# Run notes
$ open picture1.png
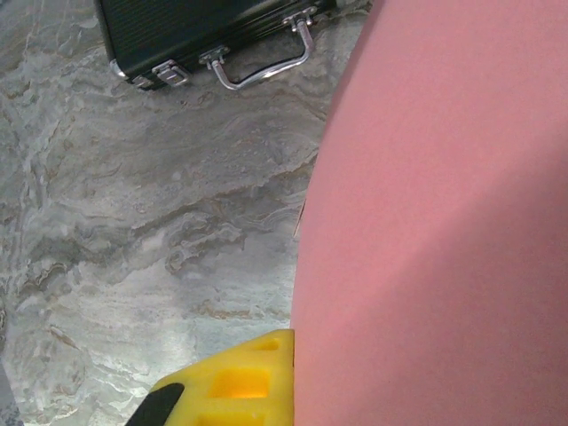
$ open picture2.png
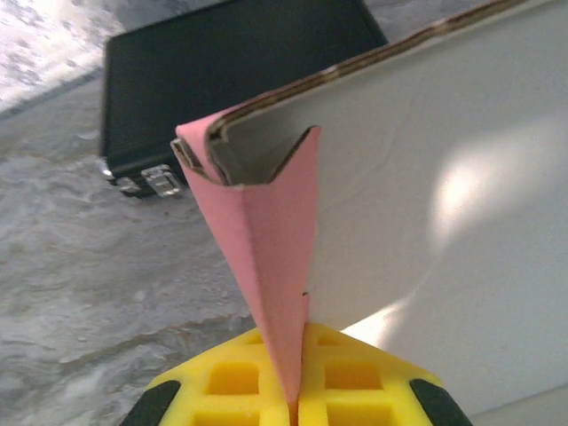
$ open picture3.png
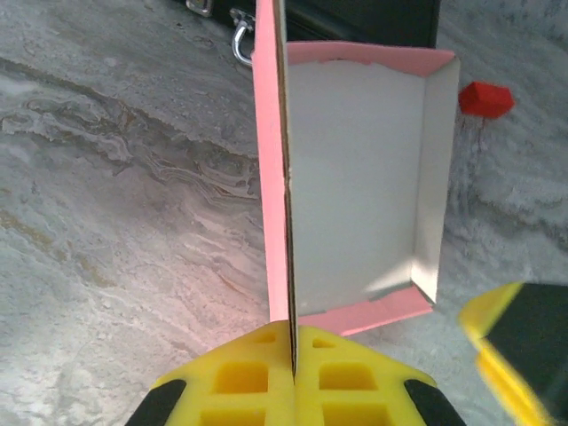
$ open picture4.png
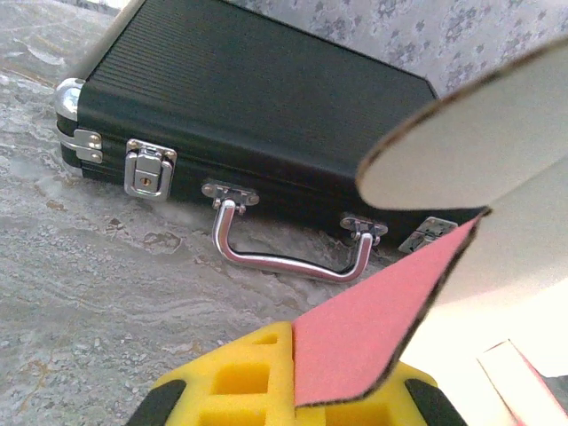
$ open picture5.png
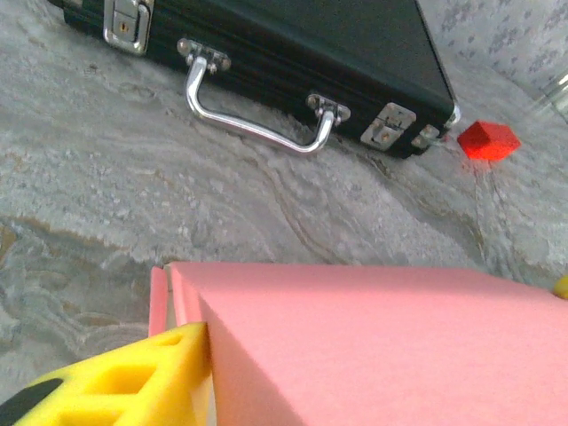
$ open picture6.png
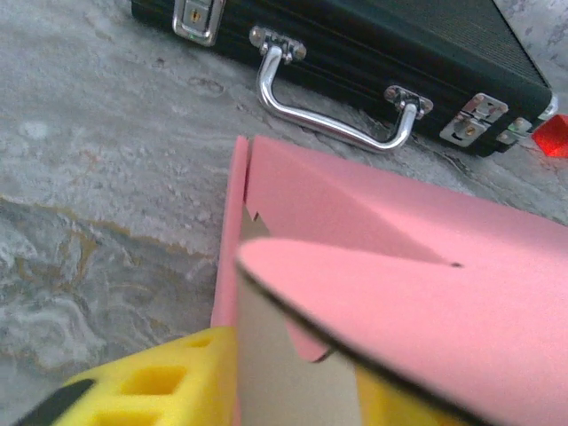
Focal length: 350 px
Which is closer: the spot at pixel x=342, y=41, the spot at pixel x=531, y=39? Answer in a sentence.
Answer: Of the spot at pixel x=342, y=41 and the spot at pixel x=531, y=39, the shallower in depth is the spot at pixel x=342, y=41.
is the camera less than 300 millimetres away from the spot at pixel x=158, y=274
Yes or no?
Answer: Yes.
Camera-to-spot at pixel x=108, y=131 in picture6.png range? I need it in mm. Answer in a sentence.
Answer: From where the picture was taken, the spot at pixel x=108, y=131 in picture6.png is about 167 millimetres away.
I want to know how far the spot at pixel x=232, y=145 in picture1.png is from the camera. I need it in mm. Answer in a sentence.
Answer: The camera is separated from the spot at pixel x=232, y=145 in picture1.png by 383 millimetres.
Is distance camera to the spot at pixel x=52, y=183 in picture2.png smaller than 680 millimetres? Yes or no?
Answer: Yes.
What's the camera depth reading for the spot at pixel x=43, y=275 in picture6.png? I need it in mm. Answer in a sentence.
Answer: The camera sees the spot at pixel x=43, y=275 in picture6.png at a depth of 123 millimetres.
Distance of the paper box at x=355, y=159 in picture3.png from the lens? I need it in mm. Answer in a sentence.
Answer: The camera sees the paper box at x=355, y=159 in picture3.png at a depth of 252 millimetres.
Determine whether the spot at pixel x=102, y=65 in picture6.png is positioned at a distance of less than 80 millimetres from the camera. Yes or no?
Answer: No.
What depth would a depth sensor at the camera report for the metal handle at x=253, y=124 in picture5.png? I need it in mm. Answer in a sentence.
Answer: The metal handle at x=253, y=124 in picture5.png sits 241 millimetres from the camera.
